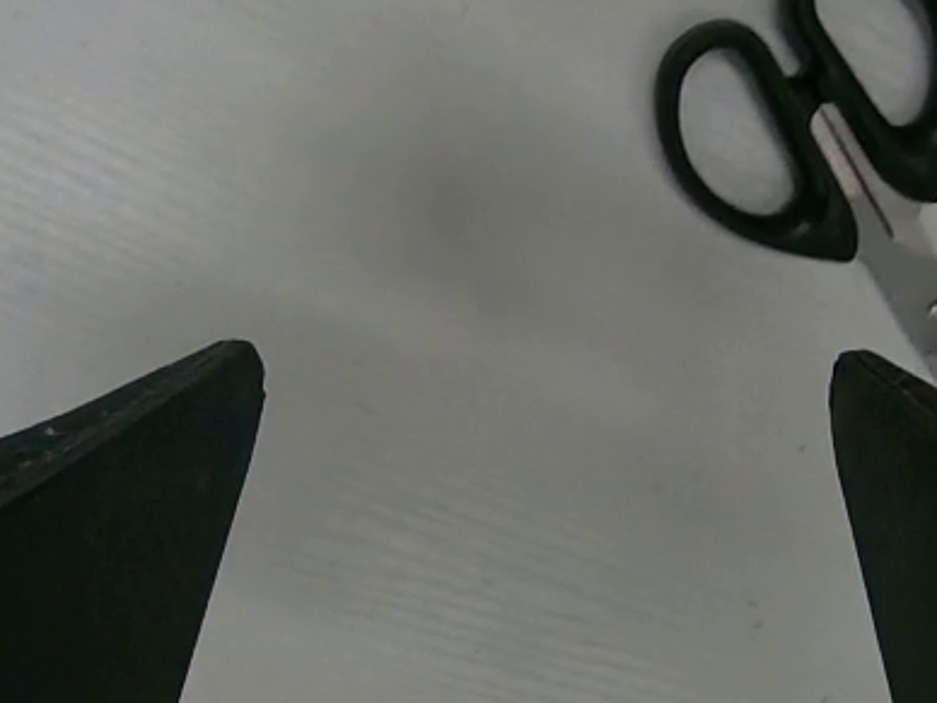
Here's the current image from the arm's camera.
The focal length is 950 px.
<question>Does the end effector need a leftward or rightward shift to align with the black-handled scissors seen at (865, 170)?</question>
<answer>Right, I think.</answer>
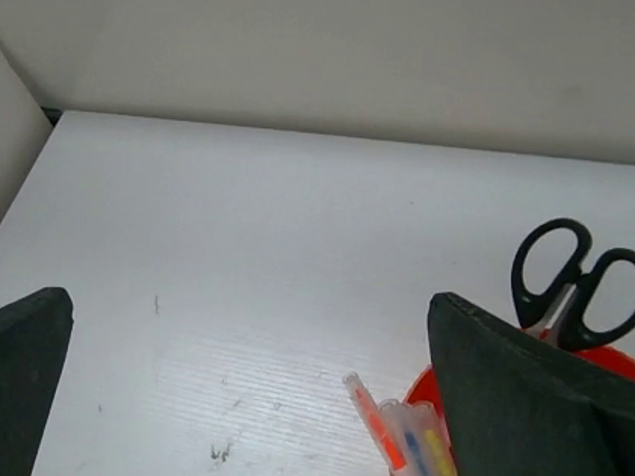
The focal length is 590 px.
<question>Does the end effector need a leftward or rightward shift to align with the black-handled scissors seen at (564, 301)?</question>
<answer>Right, I think.</answer>
